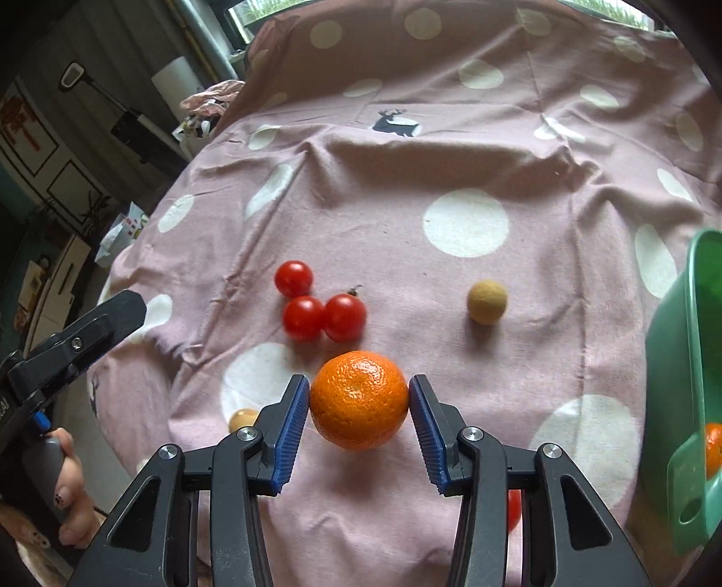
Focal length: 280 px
gripper opening for the orange near (359, 392):
1.7in
the small round orange-coloured fruit near (247, 416) distance from lens:
5.9in
